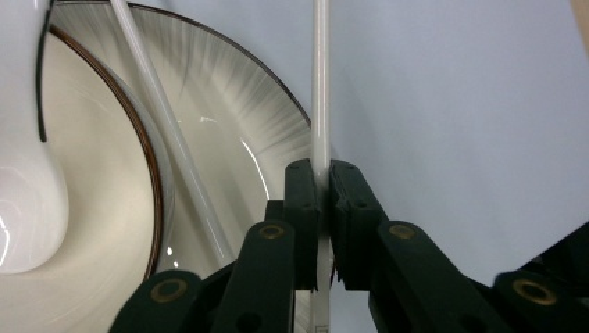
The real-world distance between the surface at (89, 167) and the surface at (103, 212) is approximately 1.9 cm.
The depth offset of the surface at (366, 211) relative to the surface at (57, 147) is -4.7 cm.
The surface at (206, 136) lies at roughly 14.1 cm from the camera.
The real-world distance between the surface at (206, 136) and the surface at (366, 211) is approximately 9.3 cm.
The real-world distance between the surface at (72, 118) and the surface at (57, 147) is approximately 1.5 cm.
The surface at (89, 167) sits 12.2 cm from the camera.
